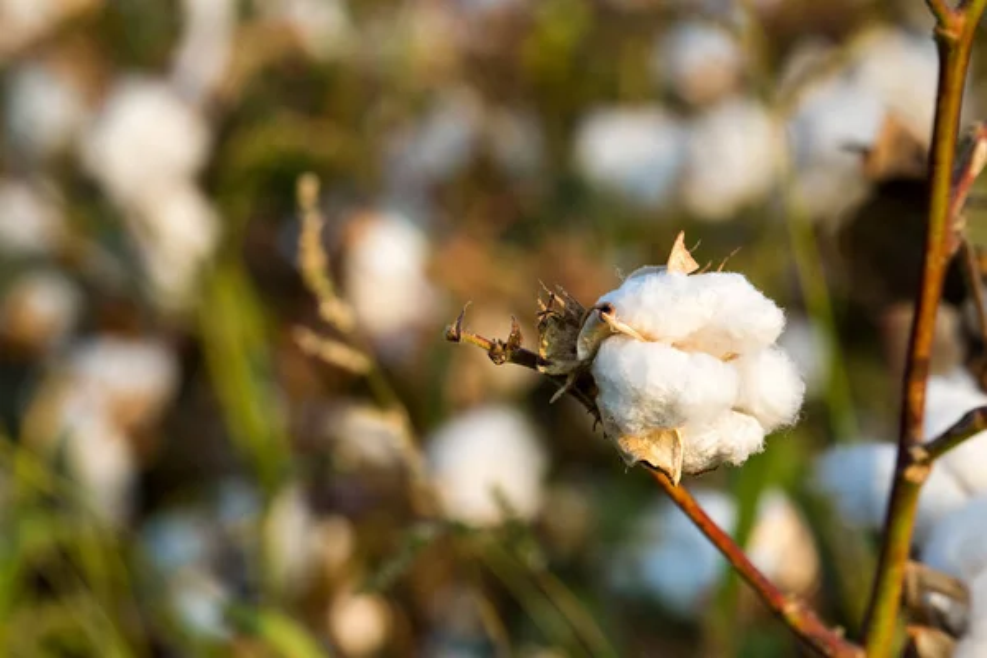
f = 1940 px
Quick one: is the cotton seed pod at x=690, y=366 under 1.8 inches wide?
A. Yes
B. No
B
Could you estimate how far the cotton seed pod at x=690, y=366 is from the camera?
A. 24.6 inches
B. 71.7 inches
C. 14.4 inches
D. 42.0 inches
A
How far does the open cotton boll at x=698, y=311 lie from the point of view of this shot?
A. 36.9 inches
B. 24.7 inches
C. 55.3 inches
B
